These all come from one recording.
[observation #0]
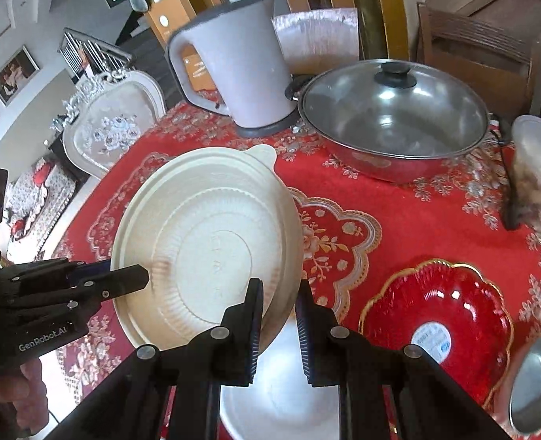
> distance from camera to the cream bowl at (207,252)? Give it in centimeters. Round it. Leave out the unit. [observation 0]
18
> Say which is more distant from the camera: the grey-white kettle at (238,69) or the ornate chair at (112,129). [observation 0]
ornate chair
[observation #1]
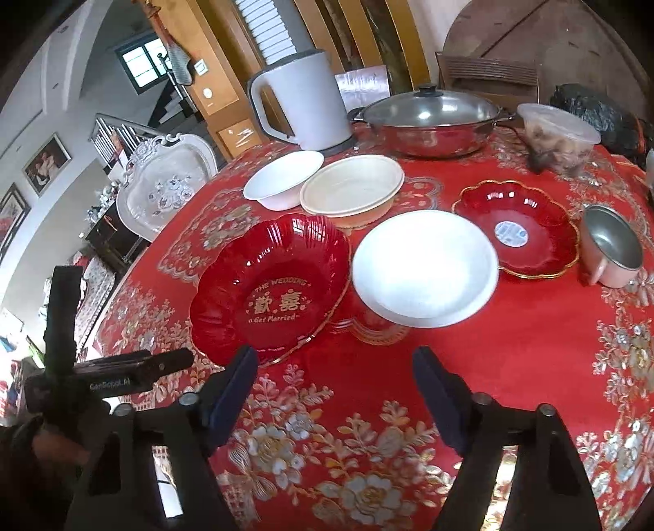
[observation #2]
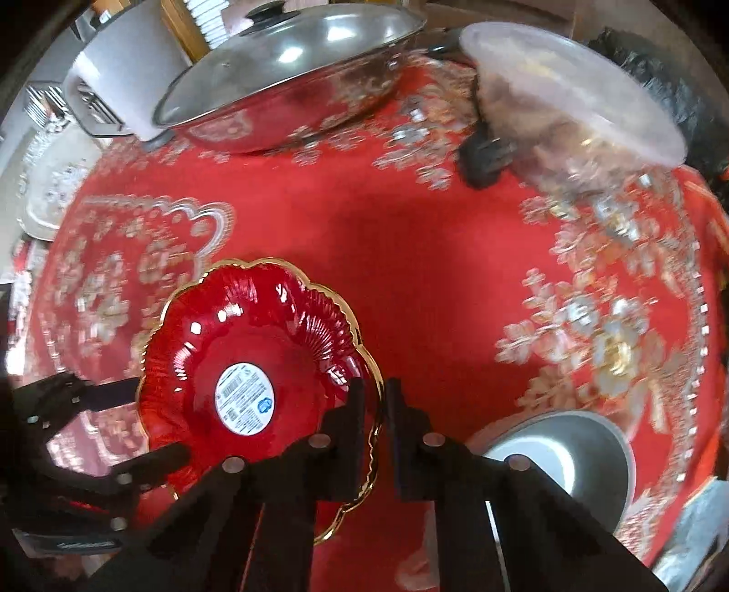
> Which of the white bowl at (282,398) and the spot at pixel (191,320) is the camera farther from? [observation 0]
white bowl at (282,398)
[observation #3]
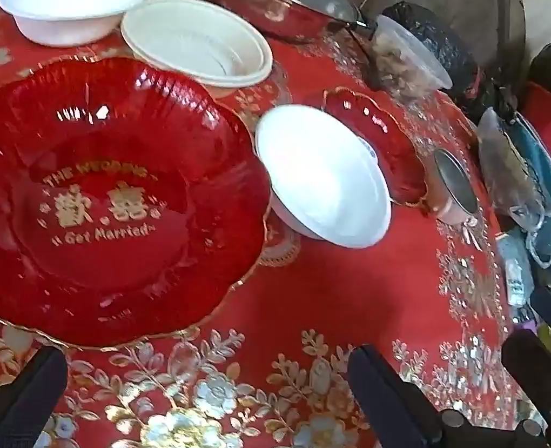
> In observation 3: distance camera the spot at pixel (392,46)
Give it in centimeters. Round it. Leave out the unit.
46
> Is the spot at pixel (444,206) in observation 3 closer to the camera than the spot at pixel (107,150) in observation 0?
Yes.
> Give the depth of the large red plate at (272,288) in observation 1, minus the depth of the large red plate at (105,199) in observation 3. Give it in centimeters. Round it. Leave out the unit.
11
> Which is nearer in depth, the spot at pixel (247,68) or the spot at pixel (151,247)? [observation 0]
spot at pixel (151,247)
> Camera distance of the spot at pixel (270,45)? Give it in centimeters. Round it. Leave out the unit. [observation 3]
41
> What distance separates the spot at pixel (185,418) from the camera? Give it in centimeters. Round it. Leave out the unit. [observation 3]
17
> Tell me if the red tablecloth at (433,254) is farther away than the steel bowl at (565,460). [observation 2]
Yes.
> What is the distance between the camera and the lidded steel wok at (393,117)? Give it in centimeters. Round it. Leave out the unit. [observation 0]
33
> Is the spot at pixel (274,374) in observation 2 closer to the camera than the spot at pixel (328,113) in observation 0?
Yes.
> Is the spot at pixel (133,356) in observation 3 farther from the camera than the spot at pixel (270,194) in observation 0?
Yes.
